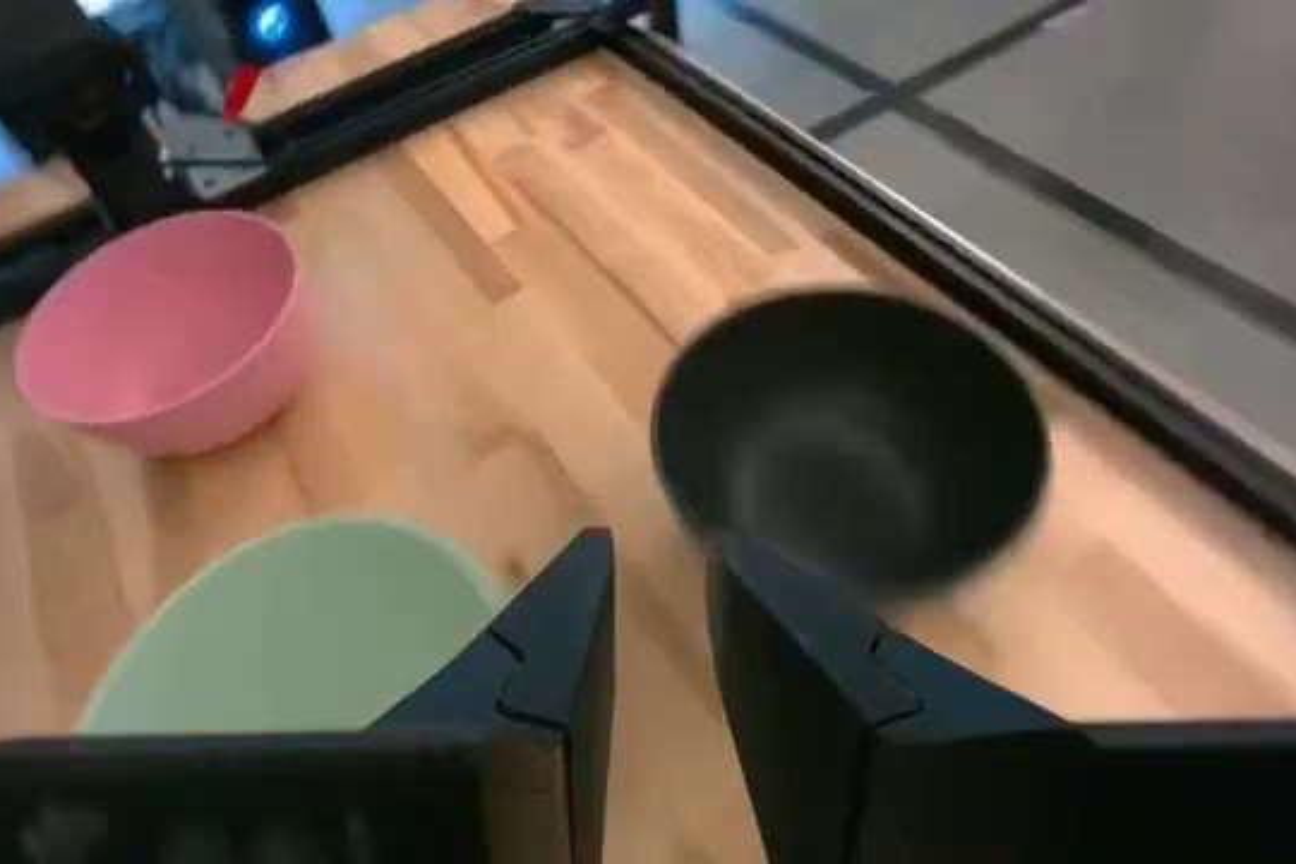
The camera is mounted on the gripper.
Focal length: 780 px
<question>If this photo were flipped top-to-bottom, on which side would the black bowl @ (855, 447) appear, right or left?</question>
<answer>right</answer>
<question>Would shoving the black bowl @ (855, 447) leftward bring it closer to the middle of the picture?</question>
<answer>yes</answer>
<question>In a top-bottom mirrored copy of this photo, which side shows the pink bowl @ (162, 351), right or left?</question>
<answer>left</answer>
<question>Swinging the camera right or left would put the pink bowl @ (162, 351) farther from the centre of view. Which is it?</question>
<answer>right</answer>
